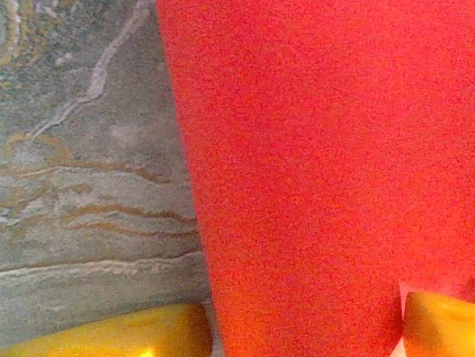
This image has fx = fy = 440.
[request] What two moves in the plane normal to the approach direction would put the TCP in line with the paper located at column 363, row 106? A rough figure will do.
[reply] Aligning the claw with the paper located at column 363, row 106 in the gripper's frame takes 1 centimeter right and 4 centimeters up.
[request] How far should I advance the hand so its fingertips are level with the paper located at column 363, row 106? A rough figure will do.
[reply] The paper located at column 363, row 106 lies ahead of the gripper tips, along the gripper axis, by 1 centimeter.
